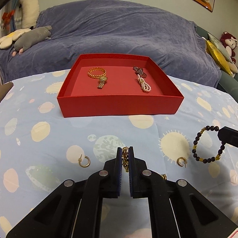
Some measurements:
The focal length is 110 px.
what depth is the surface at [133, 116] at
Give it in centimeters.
Around 22.0 cm

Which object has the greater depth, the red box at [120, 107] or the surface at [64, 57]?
The surface at [64, 57]

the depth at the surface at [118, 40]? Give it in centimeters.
Around 68.1 cm

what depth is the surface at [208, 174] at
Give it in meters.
Around 0.143 m

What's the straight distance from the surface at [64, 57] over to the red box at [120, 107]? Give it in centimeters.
Around 71.4 cm

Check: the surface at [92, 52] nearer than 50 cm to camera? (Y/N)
N

